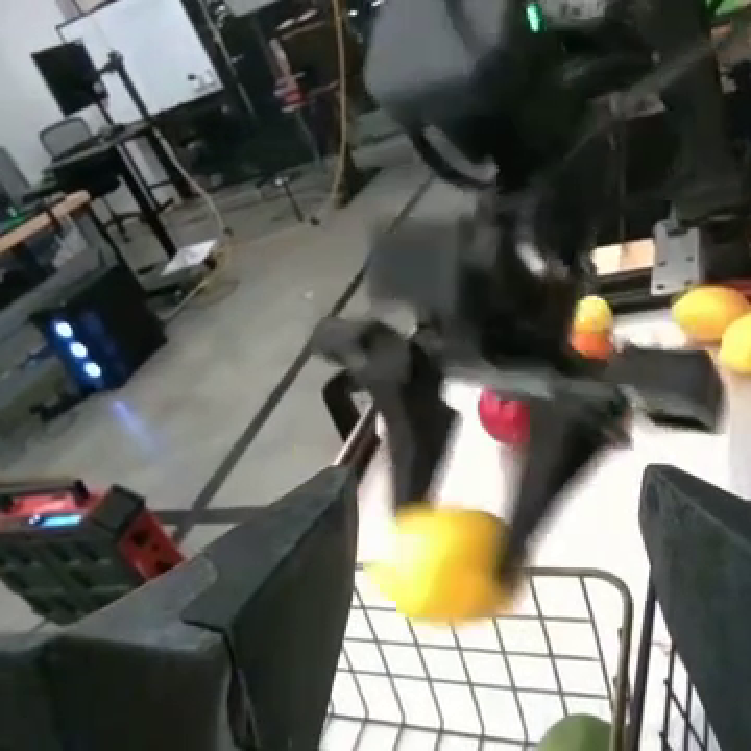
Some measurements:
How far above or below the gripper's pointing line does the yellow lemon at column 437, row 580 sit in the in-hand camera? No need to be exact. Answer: down 0.10 m
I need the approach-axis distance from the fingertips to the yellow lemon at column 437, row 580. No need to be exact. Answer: around 0.12 m
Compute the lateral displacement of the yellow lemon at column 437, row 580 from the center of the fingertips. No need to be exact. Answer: left 0.01 m
